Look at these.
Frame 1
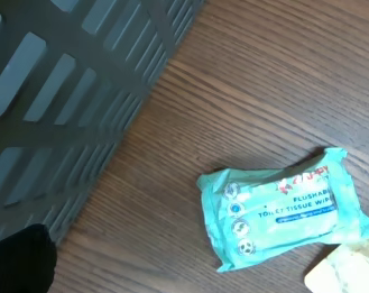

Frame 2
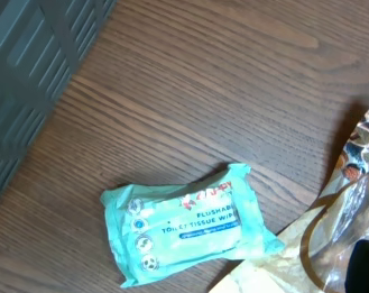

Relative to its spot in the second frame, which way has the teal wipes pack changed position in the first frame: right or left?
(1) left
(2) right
2

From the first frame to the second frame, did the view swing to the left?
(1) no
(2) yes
1

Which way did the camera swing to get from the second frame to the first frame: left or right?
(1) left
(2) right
1

